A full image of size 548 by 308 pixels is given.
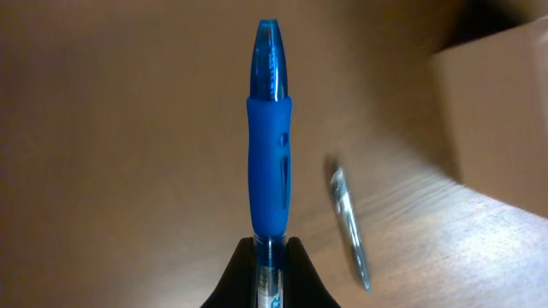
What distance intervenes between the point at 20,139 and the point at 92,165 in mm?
69

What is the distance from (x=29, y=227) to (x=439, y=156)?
414mm

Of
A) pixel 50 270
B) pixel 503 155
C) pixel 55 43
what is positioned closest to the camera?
pixel 503 155

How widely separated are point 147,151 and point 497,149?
309 millimetres

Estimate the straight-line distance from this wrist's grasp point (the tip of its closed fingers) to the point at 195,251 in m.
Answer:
0.21

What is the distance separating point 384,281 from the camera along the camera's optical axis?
0.29 m

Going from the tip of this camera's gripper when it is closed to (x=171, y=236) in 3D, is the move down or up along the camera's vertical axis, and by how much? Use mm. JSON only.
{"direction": "down", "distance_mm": 49}

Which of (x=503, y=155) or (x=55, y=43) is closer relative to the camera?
(x=503, y=155)

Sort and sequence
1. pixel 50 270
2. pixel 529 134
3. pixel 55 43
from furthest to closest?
1. pixel 50 270
2. pixel 55 43
3. pixel 529 134

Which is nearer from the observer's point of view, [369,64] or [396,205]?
[369,64]

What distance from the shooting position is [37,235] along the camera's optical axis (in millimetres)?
275

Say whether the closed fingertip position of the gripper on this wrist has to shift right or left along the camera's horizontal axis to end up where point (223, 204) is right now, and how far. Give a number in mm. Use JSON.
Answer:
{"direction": "left", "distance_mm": 49}

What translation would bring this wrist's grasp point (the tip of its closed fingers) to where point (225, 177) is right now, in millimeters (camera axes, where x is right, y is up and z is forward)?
(-47, 11, 177)

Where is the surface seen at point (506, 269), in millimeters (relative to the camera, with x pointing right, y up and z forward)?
(249, -123, 295)

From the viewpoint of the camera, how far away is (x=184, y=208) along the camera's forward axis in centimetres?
27.5

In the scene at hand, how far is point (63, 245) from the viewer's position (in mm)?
277

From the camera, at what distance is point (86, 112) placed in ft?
0.85

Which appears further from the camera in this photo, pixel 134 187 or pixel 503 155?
pixel 134 187

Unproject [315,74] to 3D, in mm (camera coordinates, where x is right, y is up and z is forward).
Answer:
(38, 75, 261)

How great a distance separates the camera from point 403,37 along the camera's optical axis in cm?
25.8

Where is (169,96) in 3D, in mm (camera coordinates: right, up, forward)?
(-99, 55, 260)

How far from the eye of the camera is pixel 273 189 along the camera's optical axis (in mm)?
80

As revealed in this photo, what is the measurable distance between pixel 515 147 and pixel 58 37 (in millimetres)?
395

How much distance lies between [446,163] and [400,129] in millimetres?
60

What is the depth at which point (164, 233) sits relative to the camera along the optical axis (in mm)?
278

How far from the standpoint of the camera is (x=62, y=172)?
10.51 inches

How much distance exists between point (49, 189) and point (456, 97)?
395 millimetres
